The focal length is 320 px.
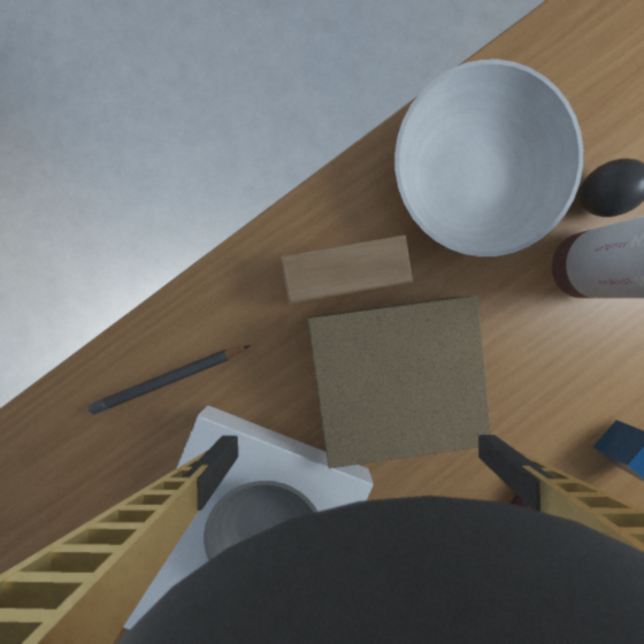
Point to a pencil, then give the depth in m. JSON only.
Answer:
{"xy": [163, 380], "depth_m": 0.247}

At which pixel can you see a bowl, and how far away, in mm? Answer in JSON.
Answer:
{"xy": [489, 158], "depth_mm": 246}

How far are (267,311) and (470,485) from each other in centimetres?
22.4

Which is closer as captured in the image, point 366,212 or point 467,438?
point 467,438

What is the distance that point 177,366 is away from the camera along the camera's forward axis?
255mm

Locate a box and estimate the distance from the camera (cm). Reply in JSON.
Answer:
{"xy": [400, 380], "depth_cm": 22.4}

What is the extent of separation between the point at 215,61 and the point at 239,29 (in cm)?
12.8

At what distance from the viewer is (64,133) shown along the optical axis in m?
1.04

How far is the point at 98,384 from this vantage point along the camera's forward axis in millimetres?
255

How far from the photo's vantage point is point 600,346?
26.3 cm

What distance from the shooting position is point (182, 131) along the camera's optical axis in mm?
1053

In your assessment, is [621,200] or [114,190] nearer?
[621,200]

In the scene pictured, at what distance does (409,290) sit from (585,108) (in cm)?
19.5

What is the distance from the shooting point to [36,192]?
3.464 ft

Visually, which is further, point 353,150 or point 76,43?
point 76,43

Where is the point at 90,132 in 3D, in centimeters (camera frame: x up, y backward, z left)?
(62.0, -104.6, 75.9)

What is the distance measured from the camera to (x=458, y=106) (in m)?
0.23

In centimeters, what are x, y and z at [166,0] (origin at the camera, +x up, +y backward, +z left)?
(103.0, -102.3, 49.9)

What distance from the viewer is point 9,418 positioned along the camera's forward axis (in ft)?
0.84

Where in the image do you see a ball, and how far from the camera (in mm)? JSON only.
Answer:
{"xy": [613, 188], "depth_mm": 220}

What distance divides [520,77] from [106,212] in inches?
48.05

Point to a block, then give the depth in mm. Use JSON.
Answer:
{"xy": [346, 269], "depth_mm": 227}
